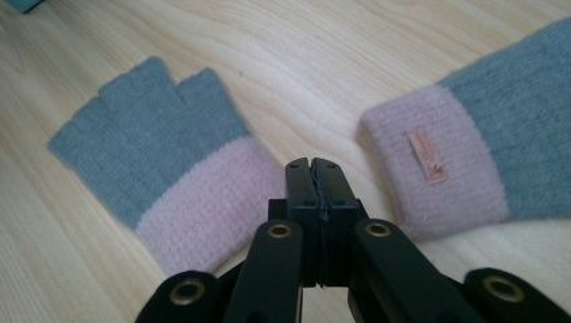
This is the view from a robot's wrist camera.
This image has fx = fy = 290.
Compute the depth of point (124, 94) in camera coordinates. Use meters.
0.201 meters
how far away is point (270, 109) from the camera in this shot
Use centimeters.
19.2 centimeters
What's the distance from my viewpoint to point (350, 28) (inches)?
8.1 inches
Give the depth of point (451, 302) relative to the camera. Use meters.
0.048 meters
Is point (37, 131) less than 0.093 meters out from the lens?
No
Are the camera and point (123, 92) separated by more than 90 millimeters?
Yes
